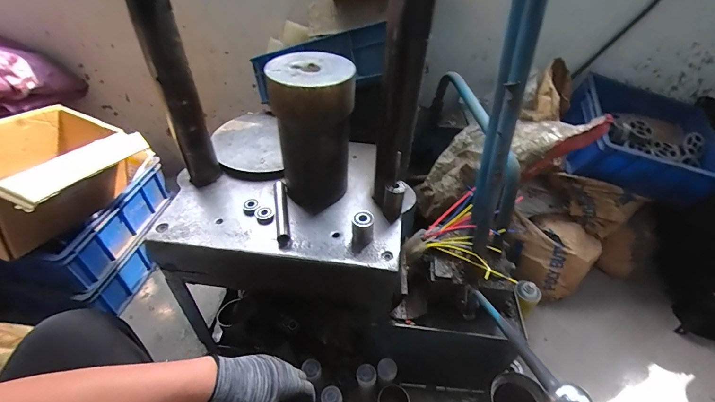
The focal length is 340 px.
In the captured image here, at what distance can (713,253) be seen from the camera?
0.969 m

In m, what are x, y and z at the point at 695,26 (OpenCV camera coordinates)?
(0.935, -0.483, 0.942)

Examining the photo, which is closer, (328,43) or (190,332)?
(328,43)

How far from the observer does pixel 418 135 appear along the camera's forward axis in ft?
3.175

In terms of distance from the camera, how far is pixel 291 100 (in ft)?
1.731

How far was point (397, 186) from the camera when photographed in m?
0.629

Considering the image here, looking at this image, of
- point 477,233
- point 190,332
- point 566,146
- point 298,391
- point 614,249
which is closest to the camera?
point 298,391

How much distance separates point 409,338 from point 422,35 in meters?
0.667

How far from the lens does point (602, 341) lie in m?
0.953

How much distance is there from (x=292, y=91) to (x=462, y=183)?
0.455 meters

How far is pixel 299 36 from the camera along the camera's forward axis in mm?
1014

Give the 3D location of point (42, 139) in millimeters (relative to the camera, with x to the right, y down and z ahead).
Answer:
(-786, -154, 850)

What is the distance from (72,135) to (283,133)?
67.1 cm

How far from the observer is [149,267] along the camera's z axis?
1065mm

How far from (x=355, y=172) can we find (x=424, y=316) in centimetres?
33.7

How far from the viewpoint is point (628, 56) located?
3.277 feet

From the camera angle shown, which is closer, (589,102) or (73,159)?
(73,159)

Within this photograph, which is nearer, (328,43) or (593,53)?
(328,43)

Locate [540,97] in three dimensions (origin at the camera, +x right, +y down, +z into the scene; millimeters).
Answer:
(487, -274, 905)

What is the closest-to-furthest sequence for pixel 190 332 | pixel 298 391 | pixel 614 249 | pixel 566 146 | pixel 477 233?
pixel 298 391 < pixel 477 233 < pixel 566 146 < pixel 190 332 < pixel 614 249

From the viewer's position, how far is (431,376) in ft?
2.761

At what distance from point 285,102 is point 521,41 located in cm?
34.9

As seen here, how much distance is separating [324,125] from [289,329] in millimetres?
531
